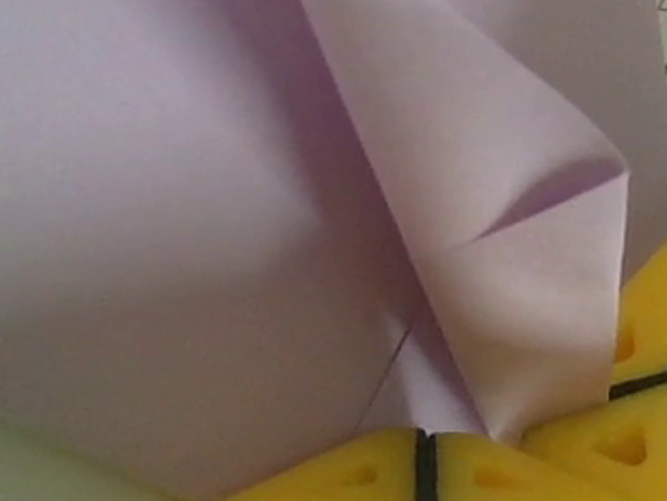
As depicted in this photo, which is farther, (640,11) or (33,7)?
(640,11)

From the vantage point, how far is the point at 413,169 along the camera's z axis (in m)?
0.09

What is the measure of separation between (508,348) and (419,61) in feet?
0.10

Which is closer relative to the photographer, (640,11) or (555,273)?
(555,273)

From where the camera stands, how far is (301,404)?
0.299 ft

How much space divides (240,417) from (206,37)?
0.04 metres

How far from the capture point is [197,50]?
0.08 meters

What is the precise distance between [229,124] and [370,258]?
0.072 ft

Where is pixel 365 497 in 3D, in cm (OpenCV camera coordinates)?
(0.3, 2.2, 7.8)

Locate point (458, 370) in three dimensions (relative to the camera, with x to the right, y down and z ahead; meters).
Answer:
(0.015, 0.014, 0.101)

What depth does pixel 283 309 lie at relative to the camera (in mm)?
88

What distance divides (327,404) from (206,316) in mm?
18

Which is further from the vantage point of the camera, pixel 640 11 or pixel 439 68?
pixel 640 11

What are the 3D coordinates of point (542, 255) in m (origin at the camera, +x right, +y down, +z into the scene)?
(0.021, 0.001, 0.082)

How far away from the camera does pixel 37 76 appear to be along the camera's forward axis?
0.07m

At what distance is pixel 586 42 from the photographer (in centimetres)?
10.9

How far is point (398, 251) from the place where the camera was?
0.308 feet

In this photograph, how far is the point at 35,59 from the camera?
2.85 inches

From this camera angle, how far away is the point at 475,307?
8.8cm

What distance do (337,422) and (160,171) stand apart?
3.4cm
